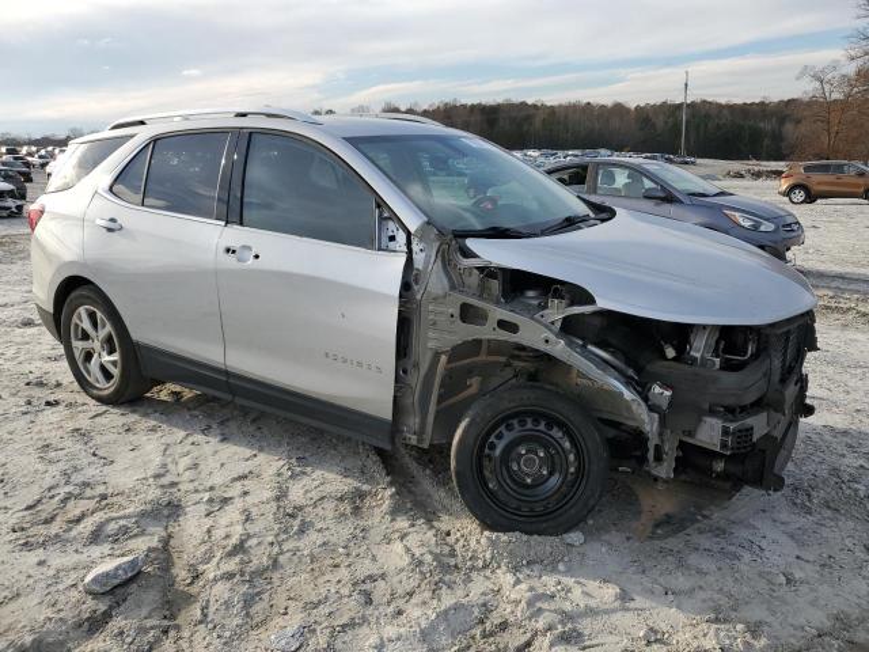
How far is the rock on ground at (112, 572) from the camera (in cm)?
322.7
